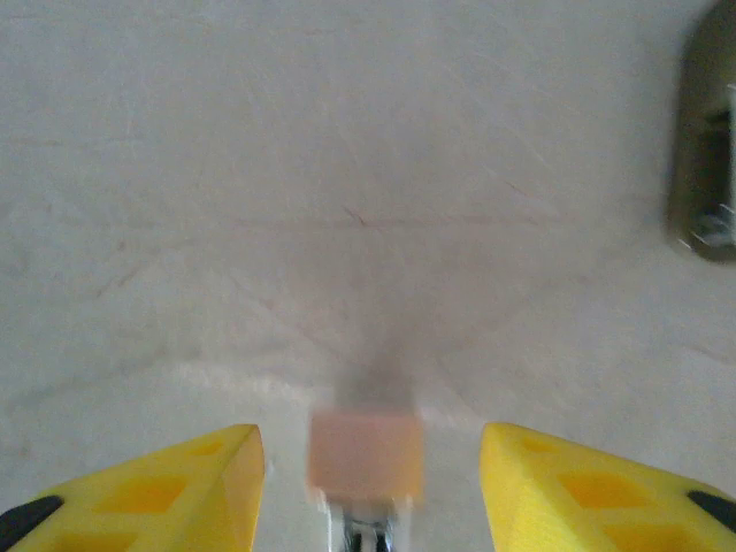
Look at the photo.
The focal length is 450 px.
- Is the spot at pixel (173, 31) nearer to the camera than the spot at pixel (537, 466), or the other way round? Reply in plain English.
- Should be the spot at pixel (537, 466).
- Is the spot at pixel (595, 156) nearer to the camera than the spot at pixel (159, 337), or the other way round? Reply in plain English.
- Should be the spot at pixel (595, 156).
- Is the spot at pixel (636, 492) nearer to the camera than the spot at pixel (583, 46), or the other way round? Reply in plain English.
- Should be the spot at pixel (636, 492).
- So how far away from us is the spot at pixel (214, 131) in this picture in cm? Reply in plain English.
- The spot at pixel (214, 131) sits about 13.1 cm away.
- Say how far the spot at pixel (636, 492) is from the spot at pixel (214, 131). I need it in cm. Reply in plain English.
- Straight line: 12.9 cm.
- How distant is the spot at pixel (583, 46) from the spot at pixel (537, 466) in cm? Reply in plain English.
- Around 10.9 cm, point to point.
